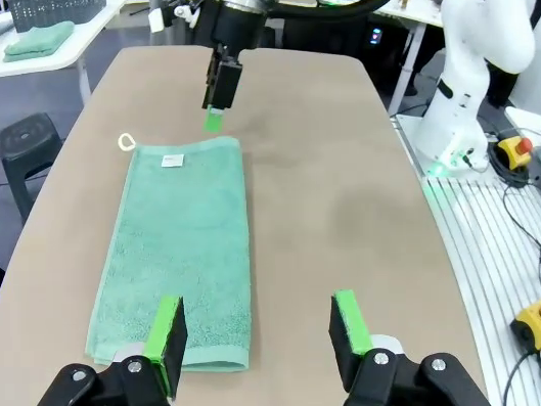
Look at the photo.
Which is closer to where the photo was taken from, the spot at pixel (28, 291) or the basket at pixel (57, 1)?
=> The spot at pixel (28, 291).
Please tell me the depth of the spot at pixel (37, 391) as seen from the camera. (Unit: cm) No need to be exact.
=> Approx. 30 cm.
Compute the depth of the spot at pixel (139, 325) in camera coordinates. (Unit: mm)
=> Approx. 371 mm.
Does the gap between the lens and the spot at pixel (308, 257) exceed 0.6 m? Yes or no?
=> No.
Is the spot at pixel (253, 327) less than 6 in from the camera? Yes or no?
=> No.
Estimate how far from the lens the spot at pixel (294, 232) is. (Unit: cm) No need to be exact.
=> Approx. 49 cm.
